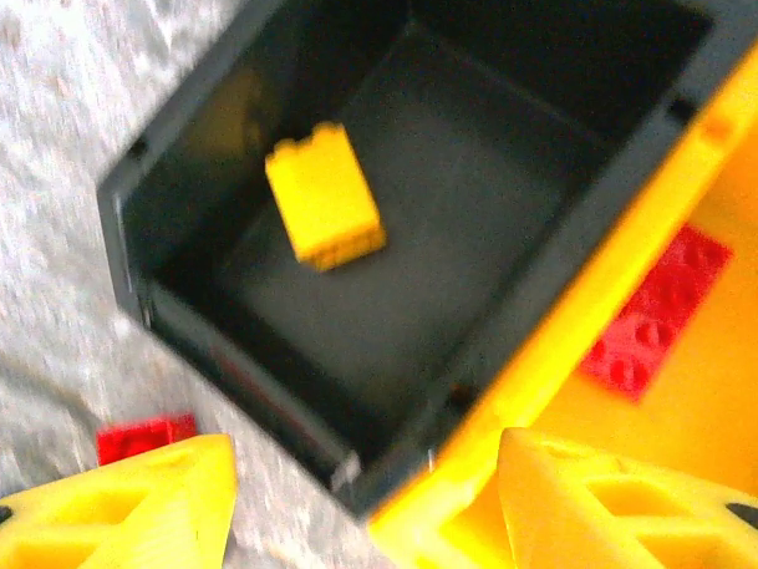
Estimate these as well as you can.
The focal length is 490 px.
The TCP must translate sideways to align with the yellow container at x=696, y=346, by 12 cm to the right.
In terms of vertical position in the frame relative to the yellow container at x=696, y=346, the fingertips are further down.
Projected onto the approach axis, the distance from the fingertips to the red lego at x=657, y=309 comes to 7 cm.
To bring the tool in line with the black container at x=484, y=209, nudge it right.
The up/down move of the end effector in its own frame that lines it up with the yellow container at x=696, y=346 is 3 cm down.
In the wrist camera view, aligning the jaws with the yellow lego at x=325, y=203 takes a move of 1 cm to the left and 2 cm up.
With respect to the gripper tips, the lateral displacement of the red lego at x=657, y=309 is 10 cm to the right.
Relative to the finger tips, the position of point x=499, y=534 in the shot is lower.
